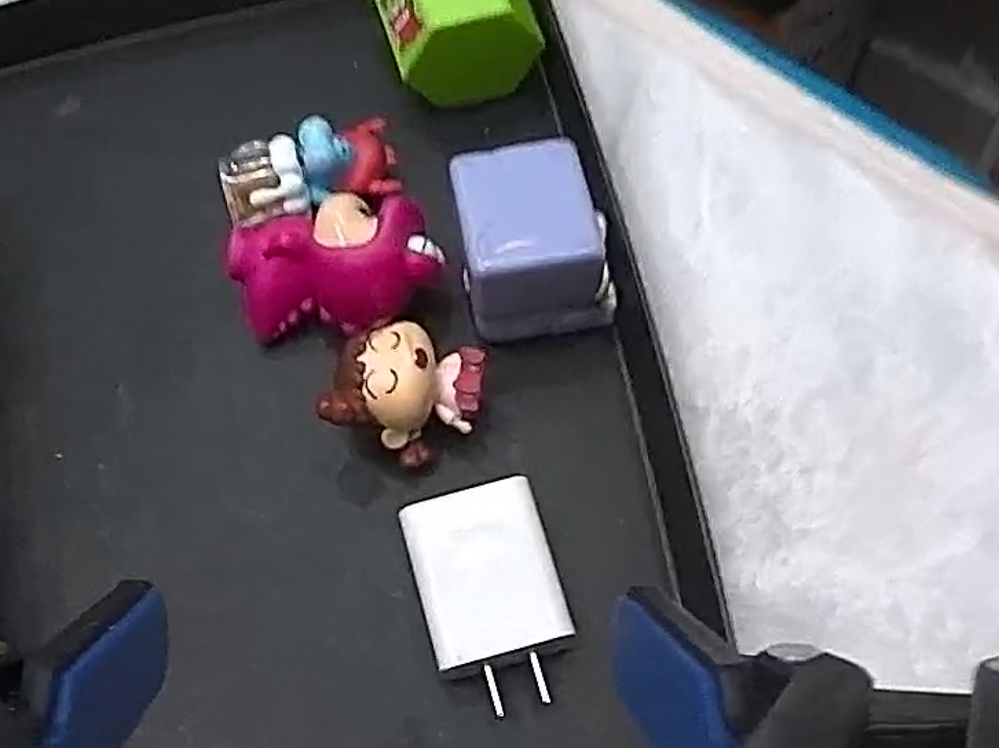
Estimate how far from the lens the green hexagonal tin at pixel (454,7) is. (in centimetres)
Around 31.4 centimetres
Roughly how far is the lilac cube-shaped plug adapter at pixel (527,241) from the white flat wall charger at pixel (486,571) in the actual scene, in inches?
Around 3.4 inches
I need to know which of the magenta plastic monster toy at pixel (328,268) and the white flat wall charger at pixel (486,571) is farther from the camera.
The magenta plastic monster toy
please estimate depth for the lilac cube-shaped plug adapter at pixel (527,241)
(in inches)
Around 10.6 inches
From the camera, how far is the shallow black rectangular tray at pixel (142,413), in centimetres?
Around 30.6 centimetres
